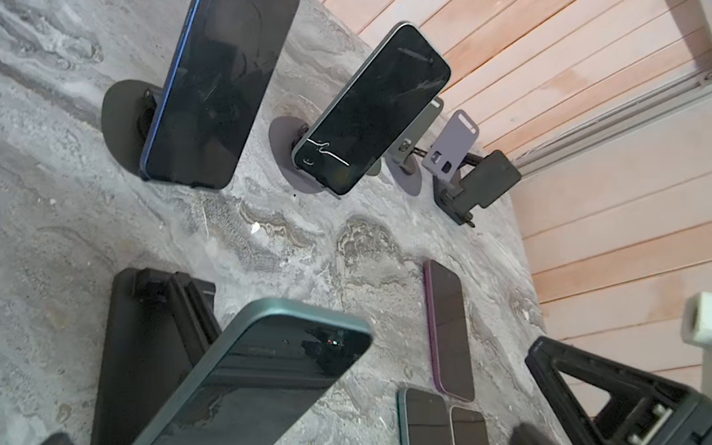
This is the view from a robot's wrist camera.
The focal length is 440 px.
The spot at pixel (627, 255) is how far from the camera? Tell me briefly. 0.801 m from the camera.
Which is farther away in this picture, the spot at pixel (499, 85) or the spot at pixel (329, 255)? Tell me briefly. The spot at pixel (499, 85) is the farther one.
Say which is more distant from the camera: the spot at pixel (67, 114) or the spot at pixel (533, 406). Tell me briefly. It would be the spot at pixel (533, 406).
